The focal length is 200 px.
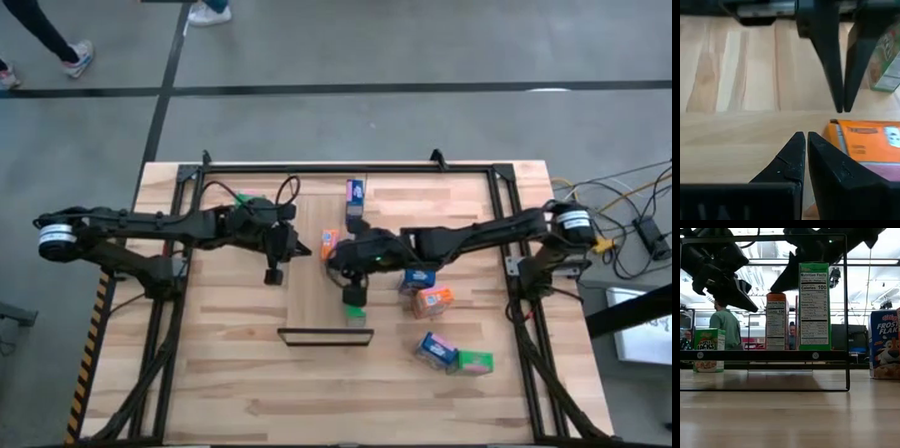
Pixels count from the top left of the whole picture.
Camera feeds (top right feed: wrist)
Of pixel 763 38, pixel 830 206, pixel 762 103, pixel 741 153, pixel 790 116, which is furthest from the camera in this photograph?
pixel 763 38

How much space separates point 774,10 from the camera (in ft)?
0.50

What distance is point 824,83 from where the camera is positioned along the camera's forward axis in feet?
1.17

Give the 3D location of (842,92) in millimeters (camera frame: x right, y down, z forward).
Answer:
(40, -14, 151)

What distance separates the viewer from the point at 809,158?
0.10 meters

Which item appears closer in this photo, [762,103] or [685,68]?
[762,103]

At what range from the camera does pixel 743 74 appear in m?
0.35

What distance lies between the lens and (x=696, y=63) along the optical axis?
1.156ft

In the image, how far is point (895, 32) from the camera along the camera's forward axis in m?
0.29

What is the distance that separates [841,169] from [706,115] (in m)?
0.22

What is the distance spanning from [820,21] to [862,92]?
248 mm

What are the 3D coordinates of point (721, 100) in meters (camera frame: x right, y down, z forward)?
(-0.107, -0.015, 0.314)

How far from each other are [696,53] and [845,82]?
1.031 feet

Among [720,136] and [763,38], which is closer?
[720,136]

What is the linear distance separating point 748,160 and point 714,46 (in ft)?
0.85

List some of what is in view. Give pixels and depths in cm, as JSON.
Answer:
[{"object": "orange box", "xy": [896, 147], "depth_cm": 10.9}]

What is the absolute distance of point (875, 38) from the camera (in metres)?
0.14

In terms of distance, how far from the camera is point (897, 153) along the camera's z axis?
0.11 m
